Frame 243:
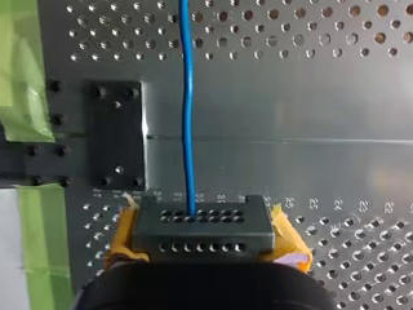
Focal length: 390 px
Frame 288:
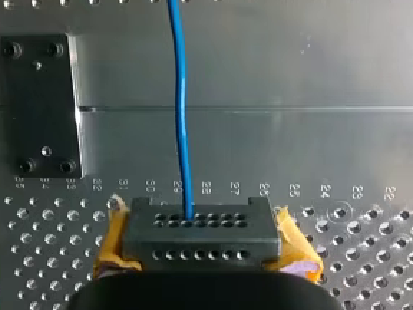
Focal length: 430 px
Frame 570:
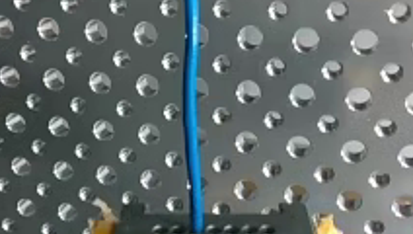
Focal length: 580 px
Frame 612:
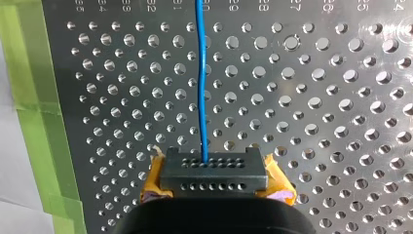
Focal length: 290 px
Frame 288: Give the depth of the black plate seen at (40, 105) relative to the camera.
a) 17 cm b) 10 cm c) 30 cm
c) 30 cm
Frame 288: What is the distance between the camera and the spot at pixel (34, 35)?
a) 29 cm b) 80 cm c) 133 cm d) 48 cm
a) 29 cm
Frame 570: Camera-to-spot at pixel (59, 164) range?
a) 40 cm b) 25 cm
b) 25 cm
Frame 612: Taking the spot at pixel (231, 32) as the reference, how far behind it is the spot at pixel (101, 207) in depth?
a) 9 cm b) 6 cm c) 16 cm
a) 9 cm
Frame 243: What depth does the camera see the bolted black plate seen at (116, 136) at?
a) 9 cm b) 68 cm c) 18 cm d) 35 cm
d) 35 cm
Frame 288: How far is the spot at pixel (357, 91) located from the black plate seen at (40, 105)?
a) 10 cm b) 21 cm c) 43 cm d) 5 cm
b) 21 cm
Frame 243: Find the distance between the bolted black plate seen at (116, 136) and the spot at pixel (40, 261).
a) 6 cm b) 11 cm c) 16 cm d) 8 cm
c) 16 cm
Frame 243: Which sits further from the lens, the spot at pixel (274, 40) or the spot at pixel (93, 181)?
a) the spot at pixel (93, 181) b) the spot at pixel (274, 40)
a) the spot at pixel (93, 181)
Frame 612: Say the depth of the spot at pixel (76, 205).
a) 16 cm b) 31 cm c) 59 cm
b) 31 cm
